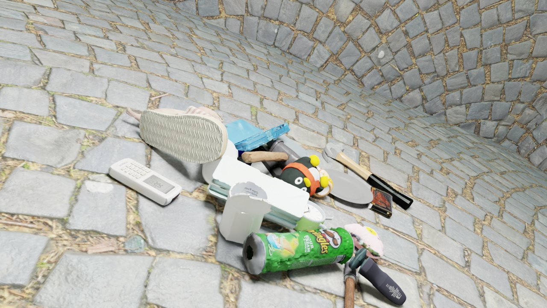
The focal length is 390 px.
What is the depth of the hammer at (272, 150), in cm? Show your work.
Edge pixels: (245, 151), (304, 151)
Actual size parallel to the image plane ≈ 14.5 cm
Size in pixels = 304 - 245 = 59 px
Distance from the camera = focal length * actual size / size in pixels = 390 * 14.5 / 59 = 95.8 cm
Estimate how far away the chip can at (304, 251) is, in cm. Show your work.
Edge pixels: (242, 254), (354, 247)
Actual size parallel to the image plane ≈ 20.9 cm
Size in pixels = sqrt((354 - 242)^2 + (254 - 247)^2) = 112 px
Distance from the camera = focal length * actual size / size in pixels = 390 * 20.9 / 112 = 72.8 cm
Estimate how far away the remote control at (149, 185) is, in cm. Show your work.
Edge pixels: (113, 163), (175, 198)
Actual size parallel to the image plane ≈ 13.7 cm
Size in pixels = sqrt((175 - 113)^2 + (198 - 163)^2) = 71 px
Distance from the camera = focal length * actual size / size in pixels = 390 * 13.7 / 71 = 75.3 cm
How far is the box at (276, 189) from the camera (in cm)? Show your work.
Edge pixels: (213, 170), (305, 210)
Actual size parallel to the image plane ≈ 20.8 cm
Size in pixels = sqrt((305 - 213)^2 + (210 - 170)^2) = 100 px
Distance from the camera = focal length * actual size / size in pixels = 390 * 20.8 / 100 = 81.1 cm
